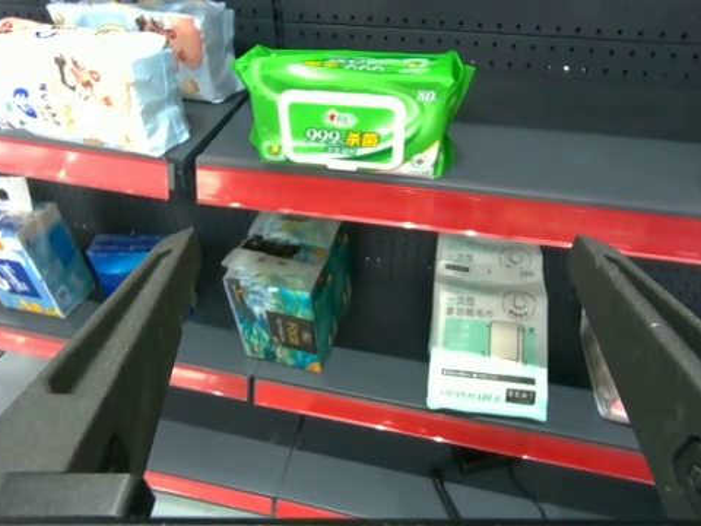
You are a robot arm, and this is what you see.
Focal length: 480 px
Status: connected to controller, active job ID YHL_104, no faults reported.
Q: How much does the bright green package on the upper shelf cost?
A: I can't tell its price from this picture.
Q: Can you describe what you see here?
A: I see dark store-style shelves with red front edges holding a few packaged goods, with the two dark fingers of my gripper in the foreground.
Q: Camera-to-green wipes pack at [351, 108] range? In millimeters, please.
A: 418 mm
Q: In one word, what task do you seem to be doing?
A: Picking
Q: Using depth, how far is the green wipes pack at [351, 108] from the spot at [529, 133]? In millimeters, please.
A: 225 mm
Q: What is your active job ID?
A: It's YHL_104.
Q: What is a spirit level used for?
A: It's used to check whether a surface is level or plumb.
